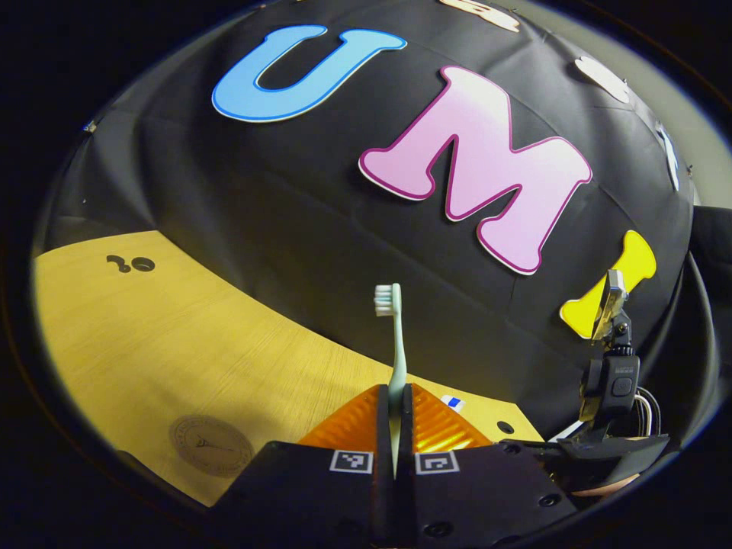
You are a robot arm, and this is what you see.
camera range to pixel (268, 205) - 367 millimetres.
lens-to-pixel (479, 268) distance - 362 millimetres.
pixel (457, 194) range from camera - 324 millimetres.
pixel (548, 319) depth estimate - 383 millimetres.
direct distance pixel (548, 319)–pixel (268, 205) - 576 millimetres.
